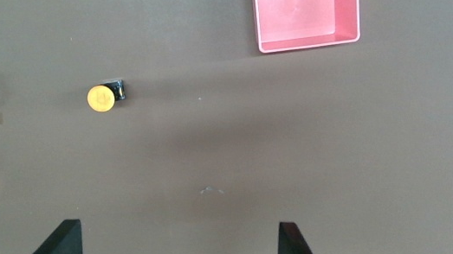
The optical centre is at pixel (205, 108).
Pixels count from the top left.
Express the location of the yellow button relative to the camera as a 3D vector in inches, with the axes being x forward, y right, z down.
(19.1, -6.0, -0.7)
